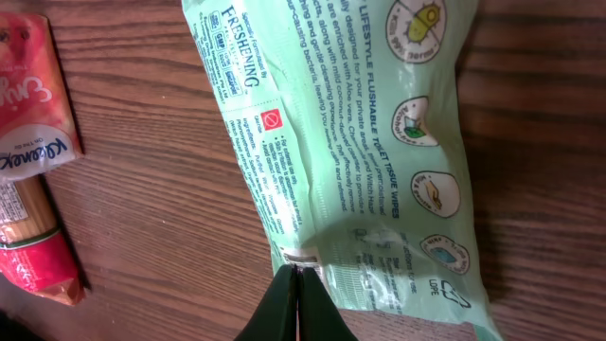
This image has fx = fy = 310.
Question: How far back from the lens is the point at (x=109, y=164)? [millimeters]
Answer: 170 millimeters or so.

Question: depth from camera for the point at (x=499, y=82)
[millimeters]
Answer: I'd say 78 millimeters.

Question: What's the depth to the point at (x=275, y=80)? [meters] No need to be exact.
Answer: The point at (x=275, y=80) sits about 0.09 meters away.

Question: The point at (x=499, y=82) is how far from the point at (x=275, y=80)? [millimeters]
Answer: 60 millimeters

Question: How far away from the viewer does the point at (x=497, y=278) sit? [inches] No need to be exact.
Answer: Estimated at 4 inches.

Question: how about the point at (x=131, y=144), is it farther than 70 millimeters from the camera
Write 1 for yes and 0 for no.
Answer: 1

